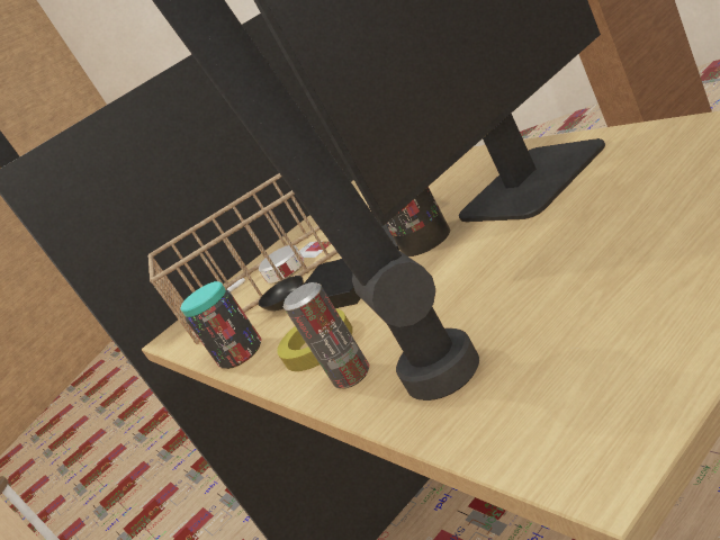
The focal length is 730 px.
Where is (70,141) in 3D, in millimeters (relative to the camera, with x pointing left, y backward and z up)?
(583, -1464, 259)

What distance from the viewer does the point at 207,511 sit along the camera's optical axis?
2.458 meters

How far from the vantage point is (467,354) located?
792mm

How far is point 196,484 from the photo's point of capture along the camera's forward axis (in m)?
2.642

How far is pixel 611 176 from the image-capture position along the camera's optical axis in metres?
1.051

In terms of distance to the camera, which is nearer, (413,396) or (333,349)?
(413,396)

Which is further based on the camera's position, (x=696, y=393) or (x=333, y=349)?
(x=333, y=349)

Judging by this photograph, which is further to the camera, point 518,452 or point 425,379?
point 425,379

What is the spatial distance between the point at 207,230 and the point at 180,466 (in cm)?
149.1

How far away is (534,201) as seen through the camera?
1081 millimetres

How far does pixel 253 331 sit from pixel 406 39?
0.496m

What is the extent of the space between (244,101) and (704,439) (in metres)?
0.492

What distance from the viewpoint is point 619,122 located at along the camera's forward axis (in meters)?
2.539

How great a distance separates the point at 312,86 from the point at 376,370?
0.368 meters

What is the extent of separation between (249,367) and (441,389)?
41.6 centimetres

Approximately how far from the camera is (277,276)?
4.448 ft

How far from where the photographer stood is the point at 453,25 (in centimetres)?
105.8

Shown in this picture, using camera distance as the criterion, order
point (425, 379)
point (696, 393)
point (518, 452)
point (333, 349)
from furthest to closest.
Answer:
1. point (333, 349)
2. point (425, 379)
3. point (518, 452)
4. point (696, 393)

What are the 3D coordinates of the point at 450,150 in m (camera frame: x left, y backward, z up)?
(-0.132, -1.060, 0.174)

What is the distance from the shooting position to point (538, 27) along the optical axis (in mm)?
1166

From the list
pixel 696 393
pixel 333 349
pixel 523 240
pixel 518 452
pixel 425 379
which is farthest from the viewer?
pixel 523 240

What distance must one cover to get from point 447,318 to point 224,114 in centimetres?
92.7

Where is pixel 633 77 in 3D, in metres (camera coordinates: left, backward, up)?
(-0.914, -2.429, 0.644)
